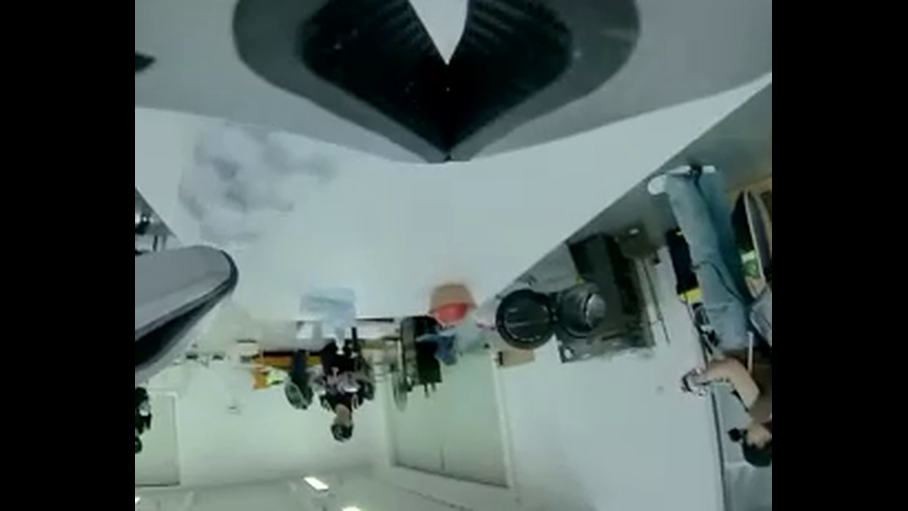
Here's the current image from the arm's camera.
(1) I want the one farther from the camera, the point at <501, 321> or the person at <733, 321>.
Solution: The point at <501, 321>.
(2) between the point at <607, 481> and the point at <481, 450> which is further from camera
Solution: The point at <481, 450>.
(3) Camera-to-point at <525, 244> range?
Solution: 0.56 m.
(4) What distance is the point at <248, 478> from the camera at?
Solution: 4.69 m.
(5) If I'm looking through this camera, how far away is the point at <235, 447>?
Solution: 4.82 m.
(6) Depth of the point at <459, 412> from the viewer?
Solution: 4.65 m.
